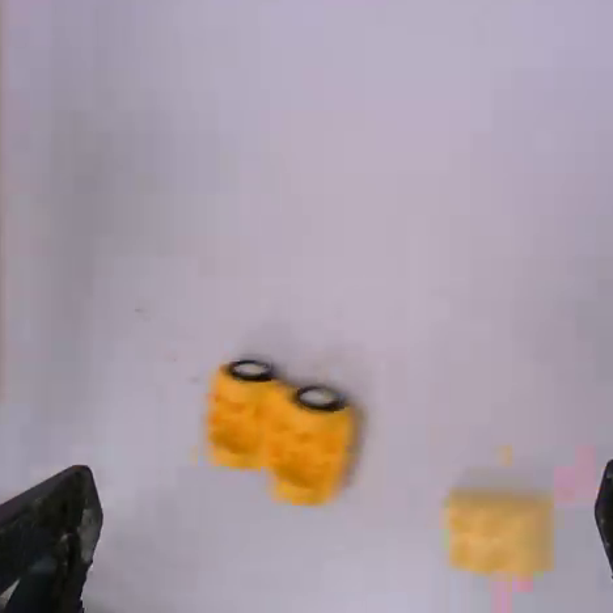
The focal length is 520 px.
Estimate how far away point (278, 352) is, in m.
0.304
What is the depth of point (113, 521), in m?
0.380
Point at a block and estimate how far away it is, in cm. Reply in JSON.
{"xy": [499, 531], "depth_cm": 25.2}
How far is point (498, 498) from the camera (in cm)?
25.3
